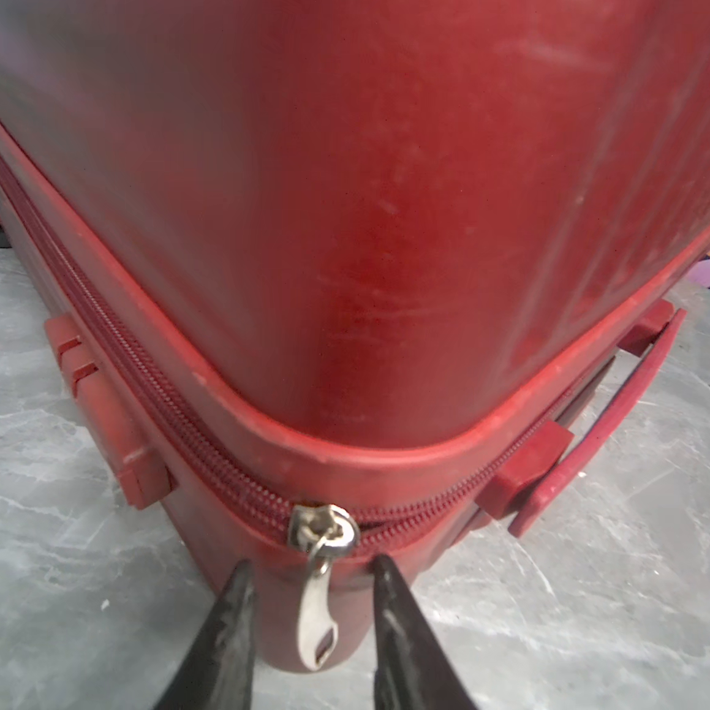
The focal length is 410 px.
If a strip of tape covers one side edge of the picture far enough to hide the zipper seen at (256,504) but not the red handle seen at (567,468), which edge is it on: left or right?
left
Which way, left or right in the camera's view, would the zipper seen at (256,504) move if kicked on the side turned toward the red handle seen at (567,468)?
left
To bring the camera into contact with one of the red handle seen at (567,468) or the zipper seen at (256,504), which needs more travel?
the red handle
